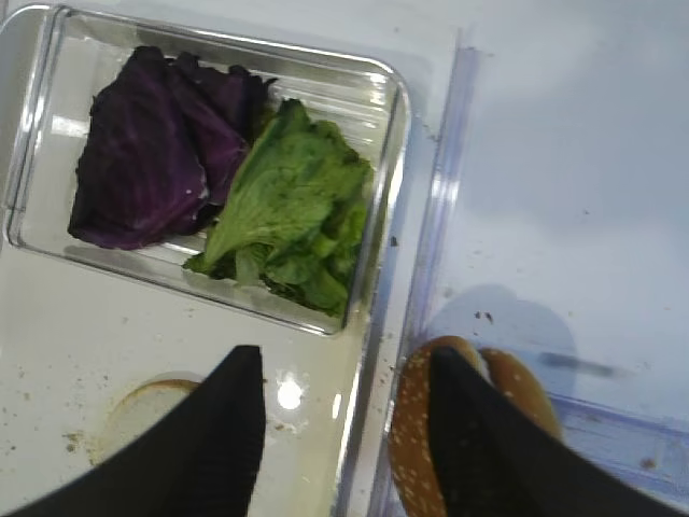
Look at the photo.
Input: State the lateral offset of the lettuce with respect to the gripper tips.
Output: Close to 0.028m to the left.
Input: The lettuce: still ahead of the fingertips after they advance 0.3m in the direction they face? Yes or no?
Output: no
